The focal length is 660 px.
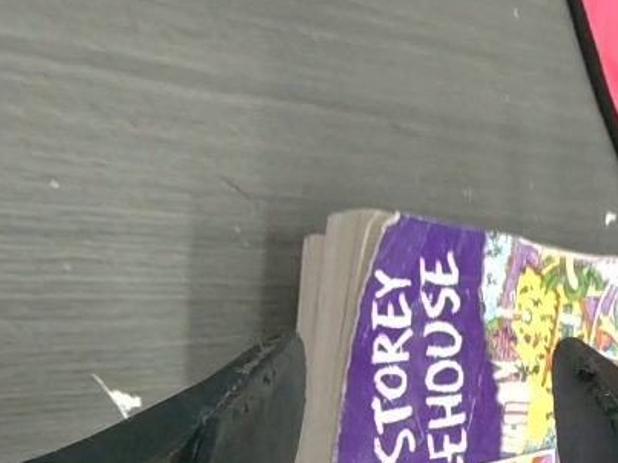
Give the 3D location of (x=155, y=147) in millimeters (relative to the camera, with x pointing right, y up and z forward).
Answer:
(-58, 32, 278)

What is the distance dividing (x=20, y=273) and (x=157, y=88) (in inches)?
3.43

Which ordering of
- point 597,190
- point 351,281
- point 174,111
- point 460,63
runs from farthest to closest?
point 597,190, point 460,63, point 174,111, point 351,281

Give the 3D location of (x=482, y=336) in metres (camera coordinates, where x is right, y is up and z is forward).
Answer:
(0.065, -0.039, 0.239)

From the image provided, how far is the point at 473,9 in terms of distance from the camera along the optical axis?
353 millimetres

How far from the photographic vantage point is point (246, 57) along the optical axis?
29.8 centimetres

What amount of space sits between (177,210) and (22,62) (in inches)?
2.91

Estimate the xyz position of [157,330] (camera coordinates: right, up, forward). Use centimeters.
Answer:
(-5.6, -3.8, 26.7)

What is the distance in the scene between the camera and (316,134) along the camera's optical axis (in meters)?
0.306

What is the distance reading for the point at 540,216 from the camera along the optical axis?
0.351m

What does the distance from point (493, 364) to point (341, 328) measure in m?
0.064

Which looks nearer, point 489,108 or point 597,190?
point 489,108

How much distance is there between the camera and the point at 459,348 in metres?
0.235

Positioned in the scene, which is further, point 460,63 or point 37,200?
point 460,63

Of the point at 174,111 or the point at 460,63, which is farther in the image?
the point at 460,63

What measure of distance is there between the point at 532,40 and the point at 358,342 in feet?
0.777

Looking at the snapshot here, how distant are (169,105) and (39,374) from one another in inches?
4.44

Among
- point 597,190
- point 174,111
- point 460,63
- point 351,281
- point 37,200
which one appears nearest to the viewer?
point 351,281

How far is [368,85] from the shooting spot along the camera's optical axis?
1.052ft

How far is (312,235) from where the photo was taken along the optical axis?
29.8cm

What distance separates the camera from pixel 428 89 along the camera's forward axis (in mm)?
334

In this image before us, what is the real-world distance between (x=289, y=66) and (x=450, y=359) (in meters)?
0.151

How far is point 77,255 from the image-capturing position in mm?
261
